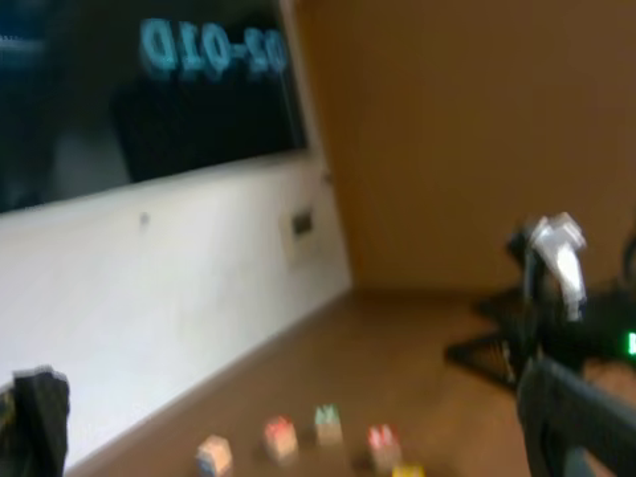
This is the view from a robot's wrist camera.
Measured from the camera, point <215, 200> is thirty-four inches away.
Along the camera's viewing axis, point <300, 199> is forty-three inches out.
Seen from the camera, point <539, 327> lies at a depth of fourteen inches.
In this image, the depth of point <571, 304> is roughly fifteen inches.
With point <498, 361> set to zero depth, point <194, 231> sits at seventeen inches.
Point <300, 199> and point <215, 200> sit about eleven inches from each other.
Going straight from point <571, 304> to point <341, 308> covers twenty-nine inches.
